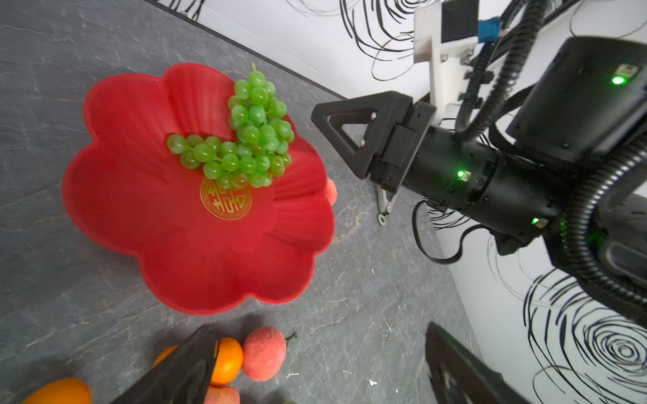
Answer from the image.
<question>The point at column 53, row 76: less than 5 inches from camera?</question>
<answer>Nope</answer>
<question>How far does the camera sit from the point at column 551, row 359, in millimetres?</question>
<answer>517 millimetres</answer>
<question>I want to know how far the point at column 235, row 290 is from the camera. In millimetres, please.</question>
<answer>202 millimetres</answer>
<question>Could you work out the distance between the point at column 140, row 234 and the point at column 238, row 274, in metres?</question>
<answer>0.088 metres</answer>
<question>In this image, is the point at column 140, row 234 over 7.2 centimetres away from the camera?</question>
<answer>Yep</answer>
